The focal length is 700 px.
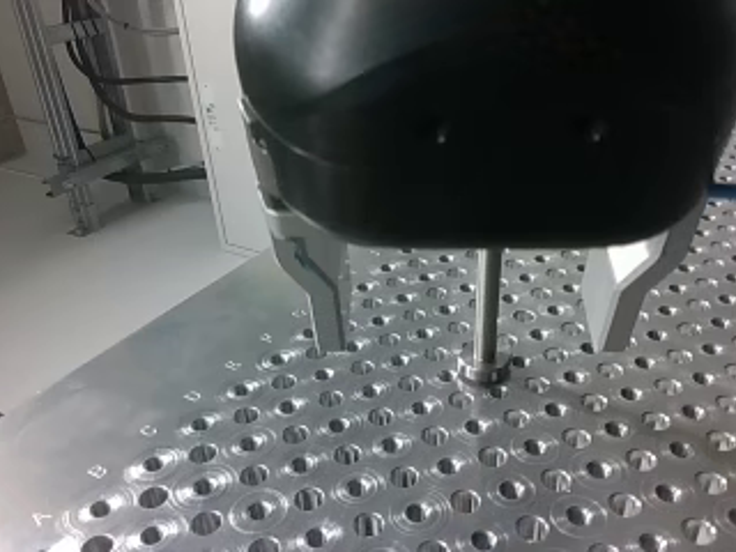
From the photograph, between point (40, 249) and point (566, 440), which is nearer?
point (566, 440)

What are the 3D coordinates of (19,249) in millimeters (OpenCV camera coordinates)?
(-920, -69, 1930)

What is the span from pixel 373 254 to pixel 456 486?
0.150 m

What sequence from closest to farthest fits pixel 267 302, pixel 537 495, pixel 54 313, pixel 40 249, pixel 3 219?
pixel 537 495
pixel 267 302
pixel 54 313
pixel 40 249
pixel 3 219

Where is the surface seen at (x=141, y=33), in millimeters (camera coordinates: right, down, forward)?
(-608, -654, 1957)

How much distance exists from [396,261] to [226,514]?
15.6 centimetres

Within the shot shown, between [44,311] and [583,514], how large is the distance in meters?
1.659

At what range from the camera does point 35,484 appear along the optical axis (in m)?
0.214

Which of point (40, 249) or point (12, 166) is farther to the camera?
point (12, 166)

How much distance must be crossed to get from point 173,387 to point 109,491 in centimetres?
4.8

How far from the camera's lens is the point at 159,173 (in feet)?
6.754

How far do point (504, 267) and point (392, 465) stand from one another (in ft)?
0.438

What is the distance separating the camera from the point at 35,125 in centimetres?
242.8

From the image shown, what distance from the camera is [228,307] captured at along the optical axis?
29.8 cm

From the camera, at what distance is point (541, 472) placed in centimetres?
20.6

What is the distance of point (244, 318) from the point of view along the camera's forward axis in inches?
11.37

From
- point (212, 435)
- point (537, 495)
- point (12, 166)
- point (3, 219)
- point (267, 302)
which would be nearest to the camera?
point (537, 495)

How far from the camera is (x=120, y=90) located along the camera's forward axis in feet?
6.591

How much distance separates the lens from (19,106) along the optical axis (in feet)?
7.966

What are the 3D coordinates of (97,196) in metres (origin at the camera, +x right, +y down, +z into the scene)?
(-0.769, -0.226, 2.070)

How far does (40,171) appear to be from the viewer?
2408 mm

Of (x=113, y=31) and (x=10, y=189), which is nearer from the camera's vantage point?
(x=113, y=31)

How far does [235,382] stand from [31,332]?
1.499 meters
